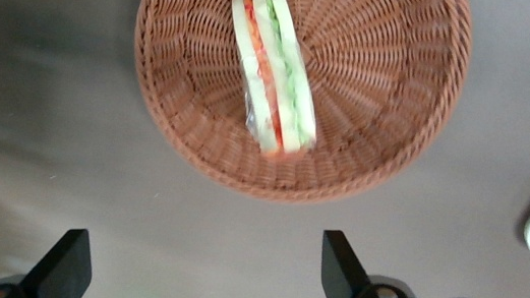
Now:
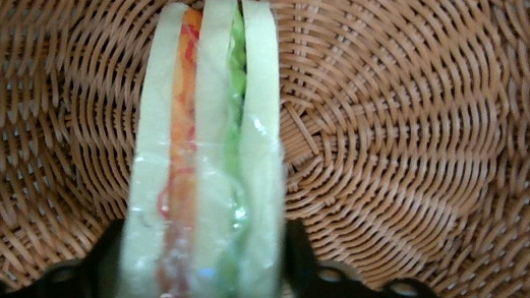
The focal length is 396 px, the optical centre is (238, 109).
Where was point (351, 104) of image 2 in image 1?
[325, 30]
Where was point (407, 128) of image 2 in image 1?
[355, 38]
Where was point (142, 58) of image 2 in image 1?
[223, 23]
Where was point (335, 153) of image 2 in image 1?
[322, 55]
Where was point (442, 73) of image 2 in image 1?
[367, 9]
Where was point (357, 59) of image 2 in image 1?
[325, 8]
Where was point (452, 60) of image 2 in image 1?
[371, 2]
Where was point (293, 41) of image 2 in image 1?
[294, 4]
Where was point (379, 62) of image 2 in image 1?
[335, 8]
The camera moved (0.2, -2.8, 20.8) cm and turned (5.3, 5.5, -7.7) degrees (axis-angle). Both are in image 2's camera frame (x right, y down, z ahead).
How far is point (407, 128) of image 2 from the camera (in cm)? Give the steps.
In image 1: (355, 38)
Lens distortion: small
Without the rotation = (355, 38) rotated by (-5.3, -5.5, 7.7) degrees = (319, 90)
Shift in x = 319 - 407 = -88 px
Pixels from centre = 319 - 238 = 81 px
Depth = (focal length * move right - pixels from centre * move ahead) / shift = (396 * 0.2 - 81 * 20.8) / (-88) = (79.2 - 1684.8) / (-88) = -1605.6 / (-88) = 18.2 cm
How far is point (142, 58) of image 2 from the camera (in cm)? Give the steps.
In image 1: (223, 23)
Lens distortion: small
Without the rotation = (223, 23) rotated by (-5.3, -5.5, 7.7) degrees = (194, 56)
Shift in x = 194 - 142 = 52 px
Pixels from centre = 194 - 238 = -44 px
Depth = (focal length * move right - pixels from centre * move ahead) / shift = (396 * 0.2 - (-44) * 20.8) / 52 = (79.2 - (-915.2)) / 52 = 994.4 / 52 = 19.1 cm
